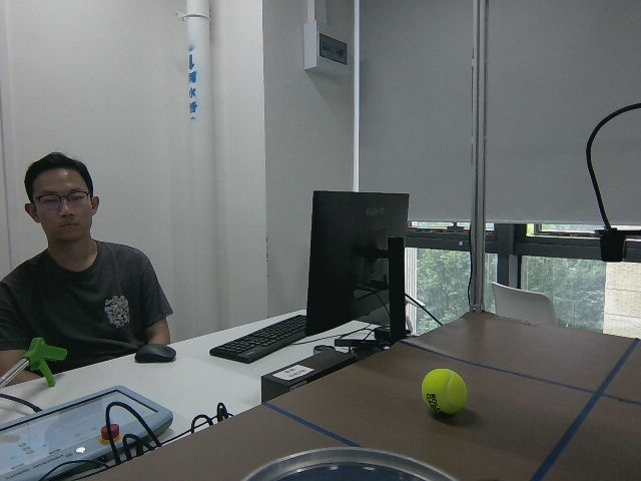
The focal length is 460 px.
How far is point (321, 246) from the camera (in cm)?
100.5
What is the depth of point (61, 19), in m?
2.128
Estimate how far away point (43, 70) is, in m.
2.085
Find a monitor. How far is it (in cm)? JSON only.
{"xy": [357, 268], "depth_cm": 114.0}
